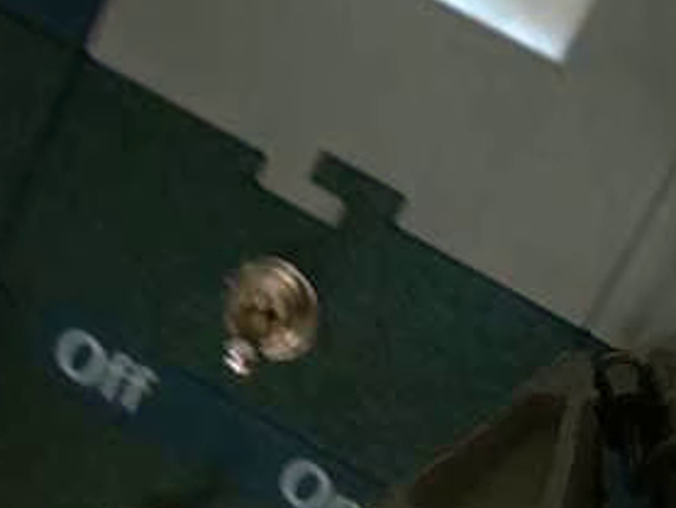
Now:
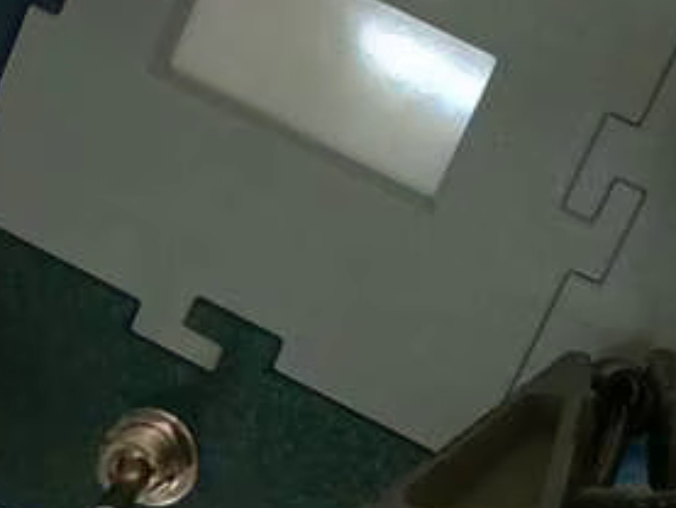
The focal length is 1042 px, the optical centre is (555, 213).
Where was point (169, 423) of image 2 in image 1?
[291, 274]
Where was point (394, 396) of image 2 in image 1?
[512, 255]
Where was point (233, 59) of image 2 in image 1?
out of view
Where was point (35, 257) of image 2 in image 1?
[165, 109]
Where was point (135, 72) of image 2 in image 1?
out of view
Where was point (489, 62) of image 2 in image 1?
out of view
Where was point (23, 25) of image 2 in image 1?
out of view
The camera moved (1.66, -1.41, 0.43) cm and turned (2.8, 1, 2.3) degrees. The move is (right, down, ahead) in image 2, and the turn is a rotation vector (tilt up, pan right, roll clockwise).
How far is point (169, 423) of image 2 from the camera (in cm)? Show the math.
In image 1: (291, 274)
Lens distortion: small
Corrected for the turn = (291, 274) rotated by (-2.8, -1, -2.3) degrees = (274, 337)
Shift in x = 274 − 169 = 105 px
Pixels from centre = 274 − 555 = -281 px
Depth = (focal length × move right − pixels from centre × move ahead) ÷ shift = (1042 × 1.66 − (-281) × 0.43) ÷ 105 = (1729.72 − (-120.83)) ÷ 105 = 1850.55 ÷ 105 = 17.6 cm
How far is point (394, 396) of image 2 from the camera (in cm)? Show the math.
In image 1: (512, 255)
Lens distortion: small
Corrected for the turn = (512, 255) rotated by (-2.8, -1, -2.3) degrees = (496, 308)
Shift in x = 496 − 394 = 102 px
Pixels from centre = 496 − 555 = -59 px
Depth = (focal length × move right − pixels from centre × move ahead) ÷ shift = (1042 × 1.66 − (-59) × 0.43) ÷ 102 = (1729.72 − (-25.37)) ÷ 102 = 1755.09 ÷ 102 = 17.2 cm
